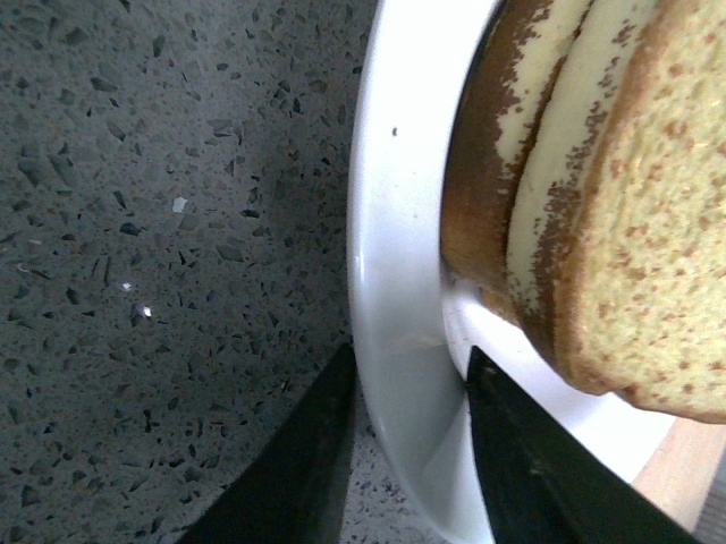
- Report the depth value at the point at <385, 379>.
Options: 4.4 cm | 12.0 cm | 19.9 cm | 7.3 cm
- 7.3 cm
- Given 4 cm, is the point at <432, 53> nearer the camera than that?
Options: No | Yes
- No
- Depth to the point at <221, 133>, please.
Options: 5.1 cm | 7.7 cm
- 7.7 cm
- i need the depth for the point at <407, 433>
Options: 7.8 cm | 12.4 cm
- 7.8 cm
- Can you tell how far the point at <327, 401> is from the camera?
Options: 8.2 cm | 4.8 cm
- 8.2 cm
